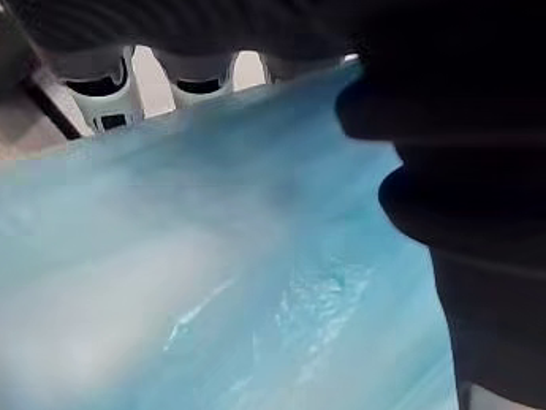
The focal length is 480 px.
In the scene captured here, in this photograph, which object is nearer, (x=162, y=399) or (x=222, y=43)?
(x=222, y=43)

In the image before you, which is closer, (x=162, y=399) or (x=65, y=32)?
(x=65, y=32)

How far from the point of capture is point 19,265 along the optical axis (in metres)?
0.104

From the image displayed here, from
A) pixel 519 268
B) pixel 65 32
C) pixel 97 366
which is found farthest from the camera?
pixel 97 366

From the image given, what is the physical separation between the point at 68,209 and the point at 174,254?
2.3cm

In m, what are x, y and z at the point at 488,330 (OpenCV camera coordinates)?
(0.029, 0.017, 0.060)

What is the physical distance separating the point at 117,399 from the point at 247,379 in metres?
0.030

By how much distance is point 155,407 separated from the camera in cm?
10.9

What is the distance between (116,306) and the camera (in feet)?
0.355

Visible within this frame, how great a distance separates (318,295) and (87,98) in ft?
0.219

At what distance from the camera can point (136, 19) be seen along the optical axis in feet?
0.221

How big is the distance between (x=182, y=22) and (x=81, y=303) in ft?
0.222

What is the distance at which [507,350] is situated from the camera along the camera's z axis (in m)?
0.060

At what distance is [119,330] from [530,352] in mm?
85

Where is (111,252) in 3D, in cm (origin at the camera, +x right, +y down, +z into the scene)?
(-3.5, 1.1, 10.7)

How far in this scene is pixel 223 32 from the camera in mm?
67

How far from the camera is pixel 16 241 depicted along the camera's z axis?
104mm

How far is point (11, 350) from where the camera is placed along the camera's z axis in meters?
0.106

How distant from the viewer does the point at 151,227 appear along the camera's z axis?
0.355ft

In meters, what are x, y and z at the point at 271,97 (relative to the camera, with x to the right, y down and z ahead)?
(0.000, -0.022, 0.103)

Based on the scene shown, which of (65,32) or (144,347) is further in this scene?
(144,347)

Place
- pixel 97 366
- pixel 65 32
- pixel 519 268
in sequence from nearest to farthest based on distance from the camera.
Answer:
pixel 519 268 < pixel 65 32 < pixel 97 366

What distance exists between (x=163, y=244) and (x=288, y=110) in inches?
1.58
